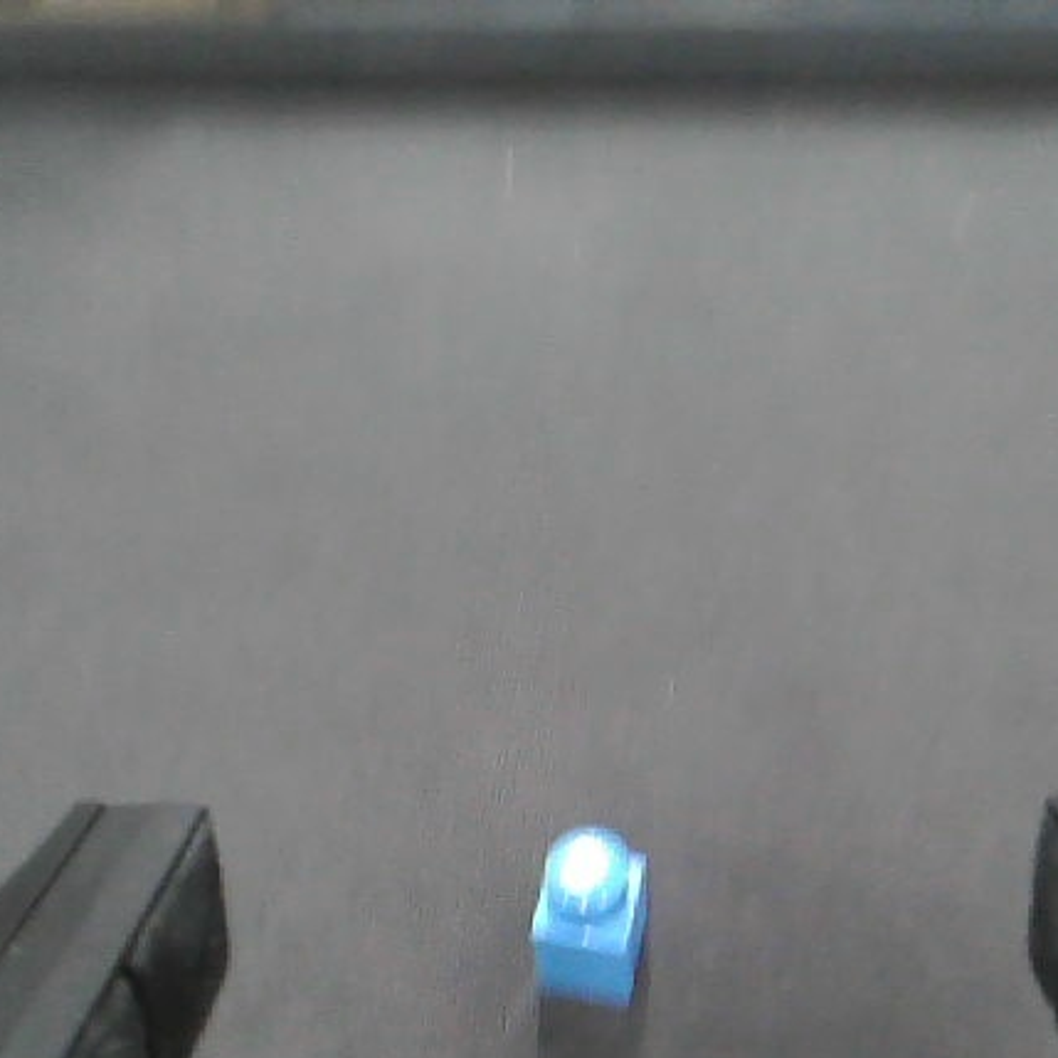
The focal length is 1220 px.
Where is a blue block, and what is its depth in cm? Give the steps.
Position in the image: (590, 923)
Opposite edges: (537, 905), (644, 923)
Size in the image = √((644 - 537)² + (923 - 905)²) = 109 px
Real size ≈ 3.6 cm
Depth = focal length × real size / size in the image = 1220 × 3.6 / 109 = 40.3 cm
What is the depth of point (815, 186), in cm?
90.3
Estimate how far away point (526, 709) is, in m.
0.521
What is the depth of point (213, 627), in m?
0.567
